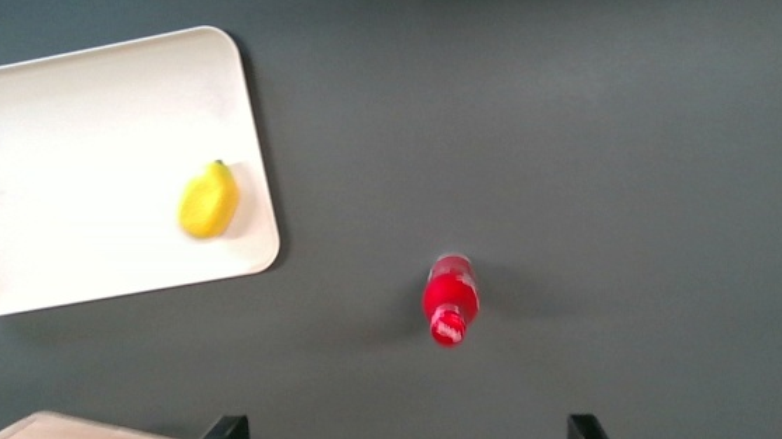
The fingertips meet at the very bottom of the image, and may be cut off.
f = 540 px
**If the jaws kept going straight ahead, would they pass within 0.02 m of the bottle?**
nope

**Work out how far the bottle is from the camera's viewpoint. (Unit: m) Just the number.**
0.464

